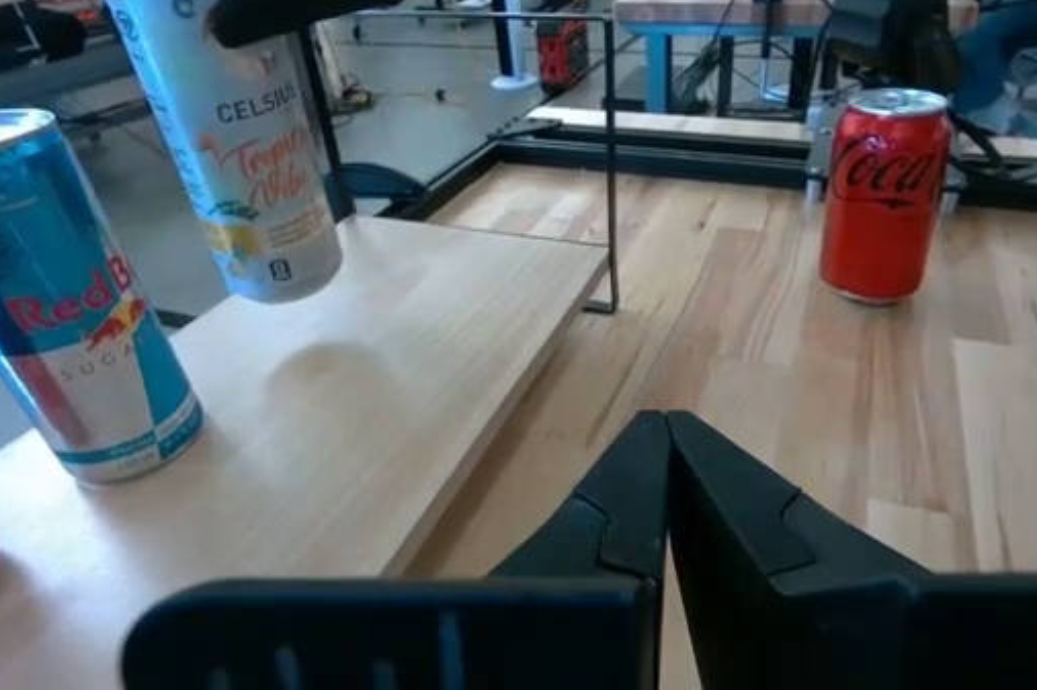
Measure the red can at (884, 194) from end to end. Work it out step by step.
Actual span ≈ 12.8 cm
Edges: (871, 302), (898, 89)
Span in the image = √((898 - 871)² + (302 - 89)²) = 215 px
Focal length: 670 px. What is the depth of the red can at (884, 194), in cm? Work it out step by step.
Distance = focal length · actual span / span in the image = 670 · 12.8 / 215 = 39.9 cm
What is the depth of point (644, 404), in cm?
35.8
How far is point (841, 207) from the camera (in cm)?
40.6
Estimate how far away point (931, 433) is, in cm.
33.1
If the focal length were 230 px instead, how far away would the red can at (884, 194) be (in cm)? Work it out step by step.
Distance = focal length · actual span / span in the image = 230 · 12.8 / 215 = 13.7 cm
